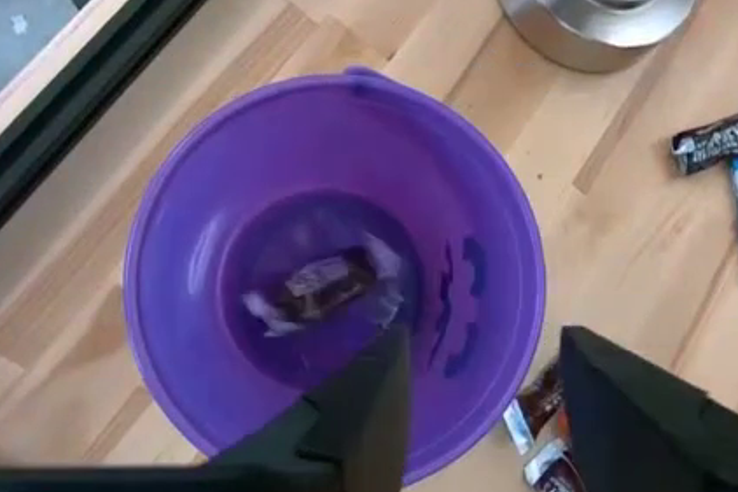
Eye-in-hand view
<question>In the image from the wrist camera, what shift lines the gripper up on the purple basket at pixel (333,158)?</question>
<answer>Move the gripper 60 millimetres left and 4 millimetres up.</answer>
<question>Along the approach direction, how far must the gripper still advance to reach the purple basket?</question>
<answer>173 millimetres in the pointing direction.</answer>
